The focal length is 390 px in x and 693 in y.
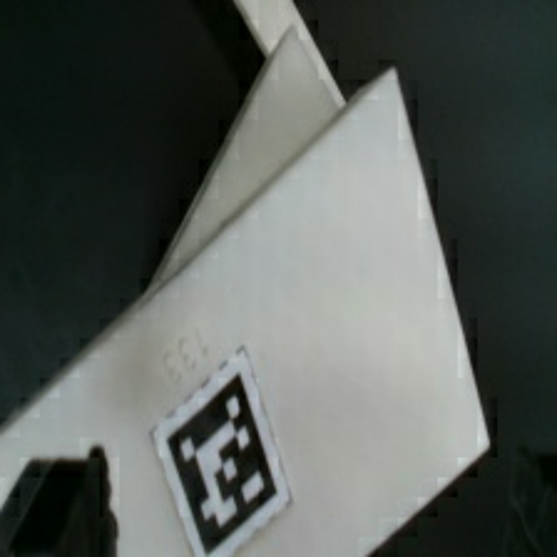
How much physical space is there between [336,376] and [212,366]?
0.099 ft

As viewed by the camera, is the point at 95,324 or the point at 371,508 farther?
the point at 95,324

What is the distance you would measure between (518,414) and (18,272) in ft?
1.155

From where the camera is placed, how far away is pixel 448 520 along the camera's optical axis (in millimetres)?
303

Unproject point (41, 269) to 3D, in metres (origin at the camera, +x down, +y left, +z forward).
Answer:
(-0.002, 0.152, 0.248)

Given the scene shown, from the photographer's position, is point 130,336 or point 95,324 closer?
point 130,336

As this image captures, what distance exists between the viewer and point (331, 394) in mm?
96

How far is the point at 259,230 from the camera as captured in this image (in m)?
0.091

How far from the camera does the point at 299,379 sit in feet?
0.313

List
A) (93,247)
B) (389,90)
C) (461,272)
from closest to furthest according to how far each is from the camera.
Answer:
1. (389,90)
2. (93,247)
3. (461,272)

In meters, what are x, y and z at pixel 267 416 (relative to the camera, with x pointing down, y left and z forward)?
(0.020, 0.004, 0.096)

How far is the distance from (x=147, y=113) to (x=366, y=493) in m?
0.197

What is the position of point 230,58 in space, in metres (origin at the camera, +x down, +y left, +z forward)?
(-0.075, 0.032, 0.243)

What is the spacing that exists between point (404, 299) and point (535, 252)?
240 mm

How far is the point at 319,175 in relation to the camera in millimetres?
90

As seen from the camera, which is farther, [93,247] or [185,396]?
[93,247]

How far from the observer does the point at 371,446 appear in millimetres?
99

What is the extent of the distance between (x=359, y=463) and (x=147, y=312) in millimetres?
56

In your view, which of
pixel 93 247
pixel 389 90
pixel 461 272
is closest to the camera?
pixel 389 90

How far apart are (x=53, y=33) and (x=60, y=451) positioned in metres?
0.191

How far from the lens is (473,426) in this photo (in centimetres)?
9.9

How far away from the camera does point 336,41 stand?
24.8cm

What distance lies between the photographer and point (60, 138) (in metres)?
0.240
